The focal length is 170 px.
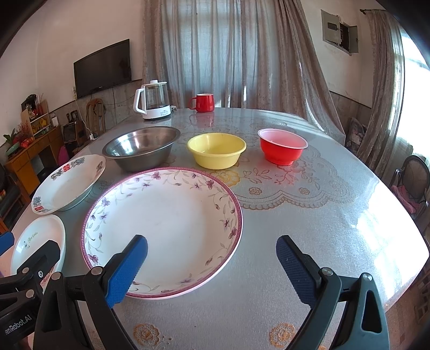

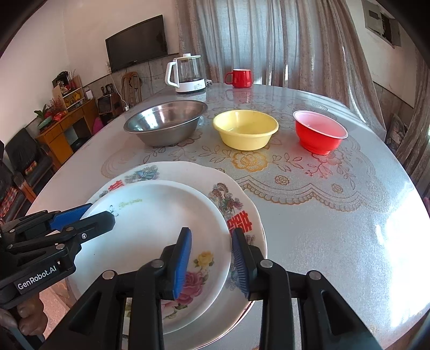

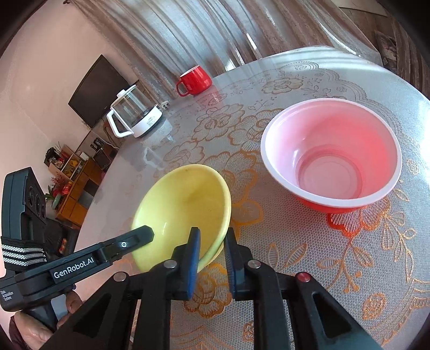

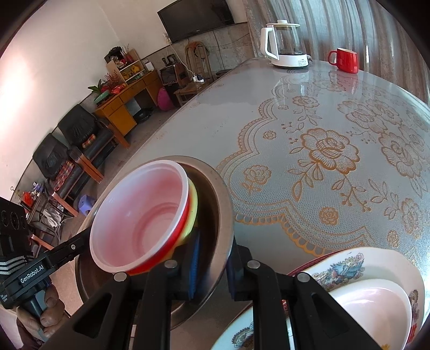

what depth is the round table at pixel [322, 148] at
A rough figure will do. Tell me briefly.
Looks like 182 millimeters.

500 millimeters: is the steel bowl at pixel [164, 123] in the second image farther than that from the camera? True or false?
false

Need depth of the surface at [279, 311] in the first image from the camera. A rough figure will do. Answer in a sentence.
The depth is 117 millimeters.

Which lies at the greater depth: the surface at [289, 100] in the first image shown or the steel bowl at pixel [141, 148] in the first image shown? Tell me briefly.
Farther: the surface at [289, 100] in the first image shown

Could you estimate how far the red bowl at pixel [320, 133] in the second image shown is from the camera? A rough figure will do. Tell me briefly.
Around 213 millimeters.

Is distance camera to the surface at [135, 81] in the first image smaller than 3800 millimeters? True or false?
true

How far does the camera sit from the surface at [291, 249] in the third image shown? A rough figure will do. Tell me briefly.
114 millimeters or so.

